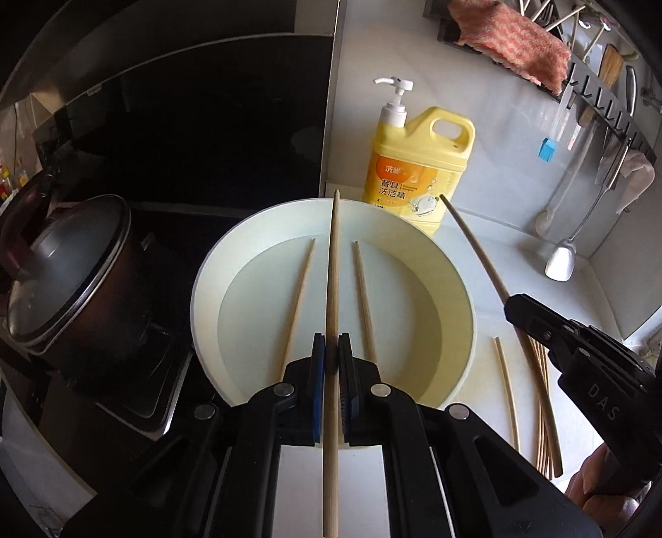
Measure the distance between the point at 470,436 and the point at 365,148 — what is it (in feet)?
1.36

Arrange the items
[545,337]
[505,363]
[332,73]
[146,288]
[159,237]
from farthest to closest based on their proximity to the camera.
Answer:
[159,237], [505,363], [332,73], [146,288], [545,337]

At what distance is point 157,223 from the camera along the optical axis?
15.19 inches

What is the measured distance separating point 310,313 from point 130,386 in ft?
0.78

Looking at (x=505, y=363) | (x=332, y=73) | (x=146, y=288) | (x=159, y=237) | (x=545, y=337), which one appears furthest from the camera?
(x=159, y=237)

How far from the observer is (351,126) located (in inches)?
13.86

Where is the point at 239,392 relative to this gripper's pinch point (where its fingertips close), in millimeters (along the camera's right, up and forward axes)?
(-86, -75, 81)

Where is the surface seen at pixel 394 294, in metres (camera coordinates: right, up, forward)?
(0.078, -0.021, 0.306)

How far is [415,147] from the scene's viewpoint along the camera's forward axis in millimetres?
281

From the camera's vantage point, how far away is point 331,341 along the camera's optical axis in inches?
4.89

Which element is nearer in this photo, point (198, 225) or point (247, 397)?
point (247, 397)

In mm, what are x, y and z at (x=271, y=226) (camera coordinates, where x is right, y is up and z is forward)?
(-76, 65, 314)

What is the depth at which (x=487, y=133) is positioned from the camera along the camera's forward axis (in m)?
0.31

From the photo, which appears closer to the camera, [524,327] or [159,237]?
[524,327]

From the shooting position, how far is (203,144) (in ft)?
1.02

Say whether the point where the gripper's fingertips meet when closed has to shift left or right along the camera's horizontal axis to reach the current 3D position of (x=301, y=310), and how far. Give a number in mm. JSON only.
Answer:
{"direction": "left", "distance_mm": 33}

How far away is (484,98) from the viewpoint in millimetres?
267

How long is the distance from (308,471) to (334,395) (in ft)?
0.52

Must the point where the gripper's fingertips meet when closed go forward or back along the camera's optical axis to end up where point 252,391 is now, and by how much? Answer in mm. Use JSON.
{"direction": "forward", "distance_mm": 85}

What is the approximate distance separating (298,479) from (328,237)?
0.991 feet

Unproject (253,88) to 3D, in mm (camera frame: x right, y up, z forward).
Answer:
(-99, 239, 245)

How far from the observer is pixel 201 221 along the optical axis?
0.40m

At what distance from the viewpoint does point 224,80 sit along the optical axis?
0.768 ft

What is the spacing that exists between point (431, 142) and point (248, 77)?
249 mm

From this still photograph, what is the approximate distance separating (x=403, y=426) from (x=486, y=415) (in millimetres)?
259

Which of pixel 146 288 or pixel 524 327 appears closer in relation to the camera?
pixel 524 327

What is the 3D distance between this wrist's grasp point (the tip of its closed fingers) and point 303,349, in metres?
0.13
